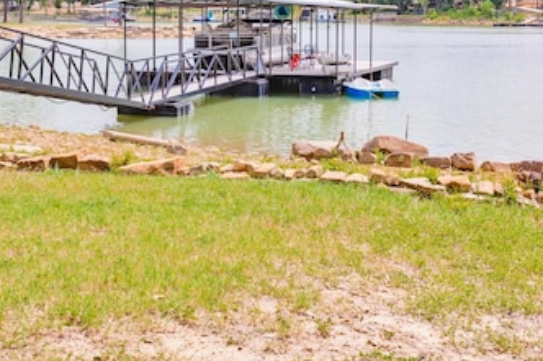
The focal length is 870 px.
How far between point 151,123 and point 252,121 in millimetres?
3202

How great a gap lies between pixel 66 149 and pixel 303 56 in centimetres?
2265

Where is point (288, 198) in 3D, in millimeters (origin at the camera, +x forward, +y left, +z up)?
(9217, -173, -184)

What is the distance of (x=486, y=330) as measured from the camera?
5.88 meters

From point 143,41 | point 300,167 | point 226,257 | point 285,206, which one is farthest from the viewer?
point 143,41

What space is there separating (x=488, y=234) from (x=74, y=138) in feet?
34.6

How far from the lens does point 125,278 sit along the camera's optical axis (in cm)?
621

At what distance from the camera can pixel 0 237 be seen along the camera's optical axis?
23.3 feet

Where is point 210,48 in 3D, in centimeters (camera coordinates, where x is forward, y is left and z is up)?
(3077, 217, 470)

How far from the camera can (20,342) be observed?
5.10 m

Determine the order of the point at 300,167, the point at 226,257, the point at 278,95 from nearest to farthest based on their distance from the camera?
1. the point at 226,257
2. the point at 300,167
3. the point at 278,95

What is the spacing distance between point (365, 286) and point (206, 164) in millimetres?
5194

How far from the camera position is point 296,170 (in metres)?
11.1

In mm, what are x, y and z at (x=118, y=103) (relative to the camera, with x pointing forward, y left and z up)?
(21666, 3838, 1925)

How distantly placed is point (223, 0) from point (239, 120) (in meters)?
7.79

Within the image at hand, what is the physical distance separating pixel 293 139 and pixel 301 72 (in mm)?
11505

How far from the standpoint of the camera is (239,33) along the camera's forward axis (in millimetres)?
32763

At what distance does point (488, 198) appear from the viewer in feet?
32.4

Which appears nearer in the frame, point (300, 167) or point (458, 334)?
point (458, 334)

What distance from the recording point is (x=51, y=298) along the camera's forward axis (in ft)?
19.0

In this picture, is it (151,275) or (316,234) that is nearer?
(151,275)

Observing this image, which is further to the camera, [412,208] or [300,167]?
[300,167]

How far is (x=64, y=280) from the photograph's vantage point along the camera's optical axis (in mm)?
6103
